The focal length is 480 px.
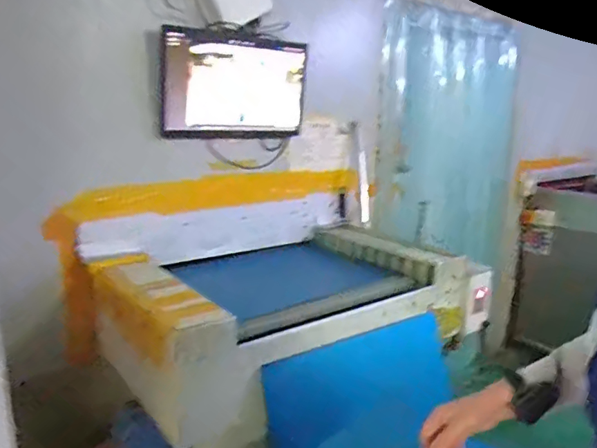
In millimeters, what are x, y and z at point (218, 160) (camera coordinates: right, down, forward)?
(-264, -209, 1601)

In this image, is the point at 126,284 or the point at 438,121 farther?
the point at 438,121

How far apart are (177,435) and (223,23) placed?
1148mm

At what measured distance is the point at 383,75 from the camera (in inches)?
75.93

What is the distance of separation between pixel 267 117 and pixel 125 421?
3.335ft

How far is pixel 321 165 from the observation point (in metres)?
1.834

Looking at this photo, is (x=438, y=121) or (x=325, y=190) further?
(x=438, y=121)

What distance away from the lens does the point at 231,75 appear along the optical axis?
4.895ft

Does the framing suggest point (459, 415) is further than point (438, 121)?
No

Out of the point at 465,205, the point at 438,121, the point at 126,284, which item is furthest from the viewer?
the point at 465,205

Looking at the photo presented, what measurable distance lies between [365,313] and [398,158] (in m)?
1.068

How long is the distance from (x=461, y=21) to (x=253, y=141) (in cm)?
112.5

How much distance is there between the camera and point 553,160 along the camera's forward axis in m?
2.577

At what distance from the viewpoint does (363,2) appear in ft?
5.828

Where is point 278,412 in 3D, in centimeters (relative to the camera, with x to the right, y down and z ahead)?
(-4.6, 42.5, 109.1)

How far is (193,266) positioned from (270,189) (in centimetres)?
45.3

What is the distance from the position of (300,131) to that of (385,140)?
1.525ft

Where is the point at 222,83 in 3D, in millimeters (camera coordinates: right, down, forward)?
(-232, -431, 1482)

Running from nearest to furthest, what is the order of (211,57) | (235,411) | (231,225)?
(235,411) < (211,57) < (231,225)

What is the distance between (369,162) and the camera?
1.924 metres

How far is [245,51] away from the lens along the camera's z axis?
150.9 cm

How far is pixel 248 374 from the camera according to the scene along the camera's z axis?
105.9cm

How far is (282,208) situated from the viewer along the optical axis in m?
1.759
